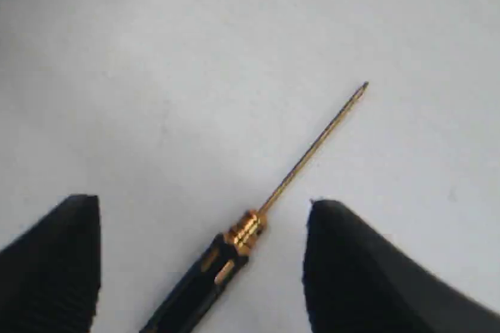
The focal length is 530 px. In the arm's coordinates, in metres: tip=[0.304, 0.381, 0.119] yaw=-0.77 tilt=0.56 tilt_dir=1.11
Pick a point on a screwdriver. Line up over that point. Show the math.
Screwdriver: pixel (222, 265)
Spot straight below the gripper: (249, 220)
Error right in the image ≈ -0.012 m
Error up in the image ≈ -0.021 m
Image right, in the arm's axes = (cos(yaw), sin(yaw)) = (cos(-0.77), sin(-0.77)) = (0.718, -0.696)
Image up, in the arm's axes = (-sin(yaw), cos(yaw)) = (0.696, 0.718)
Move = error right × image right + error up × image up = -0.012 × (0.718, -0.696) + (-0.021) × (0.696, 0.718) = (-0.023, -0.007) m
New position = tip + move = (0.304, 0.381) + (-0.023, -0.007) = (0.281, 0.374) m
Distance to move = √((-0.023)² + (-0.007)²) = 0.024 m
Lined up already (within 0.02 m)? 0.024 ≥ 0.02, so no
